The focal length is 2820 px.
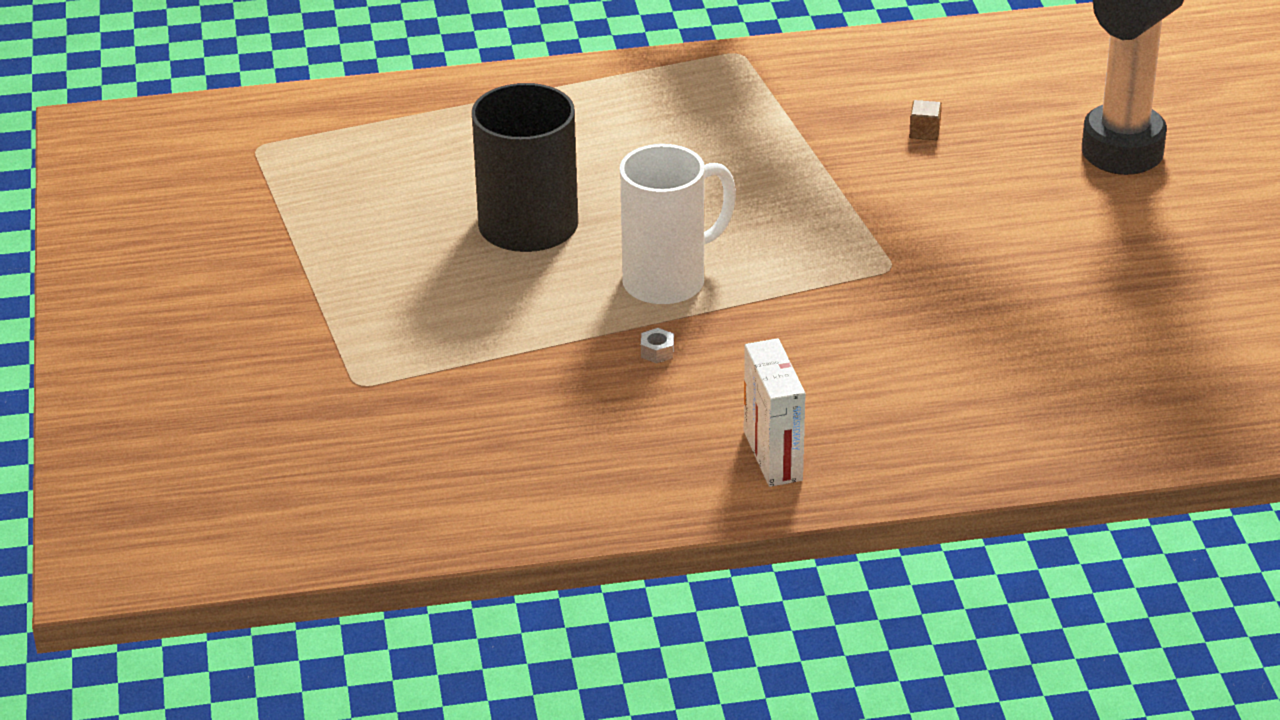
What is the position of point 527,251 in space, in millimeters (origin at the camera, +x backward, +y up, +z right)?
(-2383, 92, -95)

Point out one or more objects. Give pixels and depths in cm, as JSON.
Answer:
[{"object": "nut", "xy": [657, 345], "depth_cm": 225.8}, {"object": "cube", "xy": [925, 120], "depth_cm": 249.8}]

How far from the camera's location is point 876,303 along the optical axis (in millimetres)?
2321

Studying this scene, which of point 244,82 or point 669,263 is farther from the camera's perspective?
point 244,82

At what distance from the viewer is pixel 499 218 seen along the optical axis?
7.775 ft

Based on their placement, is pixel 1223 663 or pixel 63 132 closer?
pixel 63 132

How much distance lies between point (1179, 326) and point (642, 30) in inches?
89.02

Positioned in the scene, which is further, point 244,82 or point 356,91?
point 244,82

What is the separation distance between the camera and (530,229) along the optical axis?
7.775 feet

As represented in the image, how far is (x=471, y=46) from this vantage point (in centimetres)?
442.4

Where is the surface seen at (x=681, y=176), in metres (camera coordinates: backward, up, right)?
(-2.318, 0.151, 0.034)

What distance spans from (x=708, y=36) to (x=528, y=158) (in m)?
2.15

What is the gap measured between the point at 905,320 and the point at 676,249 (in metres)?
0.20

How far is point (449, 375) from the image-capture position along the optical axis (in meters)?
2.25

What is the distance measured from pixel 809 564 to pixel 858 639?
0.470ft

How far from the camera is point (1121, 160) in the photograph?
8.041 feet

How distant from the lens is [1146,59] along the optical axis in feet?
7.89

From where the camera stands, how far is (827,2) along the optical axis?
4.51 metres
